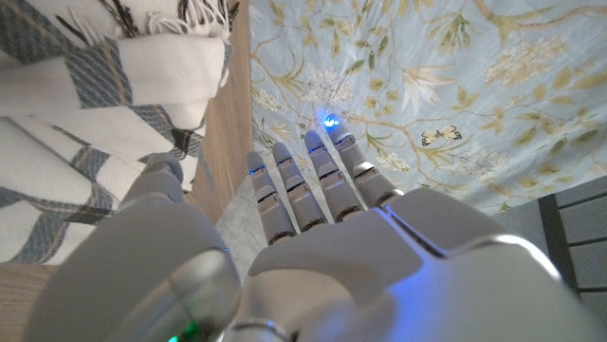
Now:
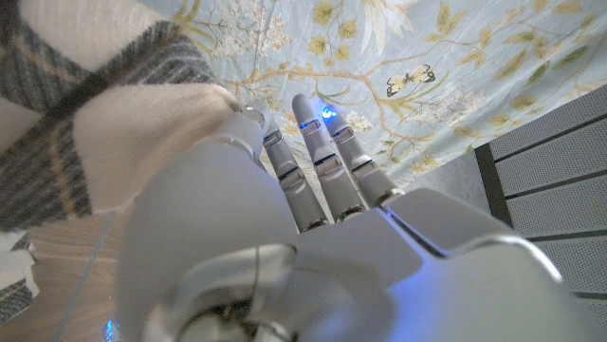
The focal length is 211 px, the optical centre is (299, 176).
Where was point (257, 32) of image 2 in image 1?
[331, 90]
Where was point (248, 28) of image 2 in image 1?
[326, 87]
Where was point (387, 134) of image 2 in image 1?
[423, 177]
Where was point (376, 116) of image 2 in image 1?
[413, 160]
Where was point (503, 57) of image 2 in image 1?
[517, 129]
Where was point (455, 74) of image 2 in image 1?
[479, 136]
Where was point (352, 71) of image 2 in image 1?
[394, 123]
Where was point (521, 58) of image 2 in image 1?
[533, 132]
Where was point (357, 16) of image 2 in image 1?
[399, 88]
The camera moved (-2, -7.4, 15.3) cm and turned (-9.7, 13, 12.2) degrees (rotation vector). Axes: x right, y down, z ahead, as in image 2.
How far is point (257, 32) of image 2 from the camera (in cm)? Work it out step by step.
Match in image 1: (331, 90)
Lens distortion: small, but non-square pixels can throw off triangulation
Depth ≈ 35.4 cm
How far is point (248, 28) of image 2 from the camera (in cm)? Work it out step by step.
Match in image 1: (326, 87)
Lens distortion: small, but non-square pixels can throw off triangulation
Depth ≈ 34.8 cm
